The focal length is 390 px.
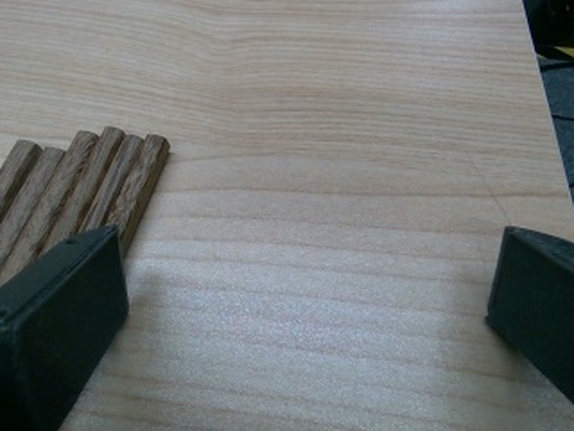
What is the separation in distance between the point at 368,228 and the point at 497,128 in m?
0.06

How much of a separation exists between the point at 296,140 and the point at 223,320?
0.193ft

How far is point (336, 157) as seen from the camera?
0.392 feet

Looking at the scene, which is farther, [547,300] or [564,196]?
[564,196]

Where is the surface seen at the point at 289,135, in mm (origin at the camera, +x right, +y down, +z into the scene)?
(1, -25, 123)

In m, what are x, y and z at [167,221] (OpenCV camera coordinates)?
(-0.034, 0.002, 0.108)

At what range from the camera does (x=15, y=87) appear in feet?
0.43

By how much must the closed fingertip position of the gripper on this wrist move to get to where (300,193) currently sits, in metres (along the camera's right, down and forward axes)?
(0.000, -0.013, 0.001)

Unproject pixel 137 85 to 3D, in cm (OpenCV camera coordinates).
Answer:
(-5.1, -4.5, 13.1)

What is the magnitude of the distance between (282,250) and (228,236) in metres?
0.01

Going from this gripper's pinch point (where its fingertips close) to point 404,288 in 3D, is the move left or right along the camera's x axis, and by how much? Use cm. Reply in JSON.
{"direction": "right", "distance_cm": 2.6}

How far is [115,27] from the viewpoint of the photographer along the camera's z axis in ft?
0.47

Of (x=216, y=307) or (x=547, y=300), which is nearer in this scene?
(x=547, y=300)

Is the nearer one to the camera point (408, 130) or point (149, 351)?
point (149, 351)

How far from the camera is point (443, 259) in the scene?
0.345 ft

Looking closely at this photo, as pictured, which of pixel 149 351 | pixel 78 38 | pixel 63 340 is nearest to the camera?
pixel 63 340

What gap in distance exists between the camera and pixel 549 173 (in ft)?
0.39

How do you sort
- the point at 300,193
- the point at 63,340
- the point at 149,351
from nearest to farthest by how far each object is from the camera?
the point at 63,340 → the point at 149,351 → the point at 300,193

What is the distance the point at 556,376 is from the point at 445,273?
35 mm

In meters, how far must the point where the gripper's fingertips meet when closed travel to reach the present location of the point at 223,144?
0.04

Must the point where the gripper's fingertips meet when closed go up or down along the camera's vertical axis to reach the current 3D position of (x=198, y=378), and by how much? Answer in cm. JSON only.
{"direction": "down", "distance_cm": 3.1}

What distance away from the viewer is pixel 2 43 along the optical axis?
0.457 feet

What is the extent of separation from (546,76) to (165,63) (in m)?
1.13

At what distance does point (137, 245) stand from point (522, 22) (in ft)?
0.53

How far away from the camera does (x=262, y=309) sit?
98 mm

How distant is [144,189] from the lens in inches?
4.19

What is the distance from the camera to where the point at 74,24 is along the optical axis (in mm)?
145
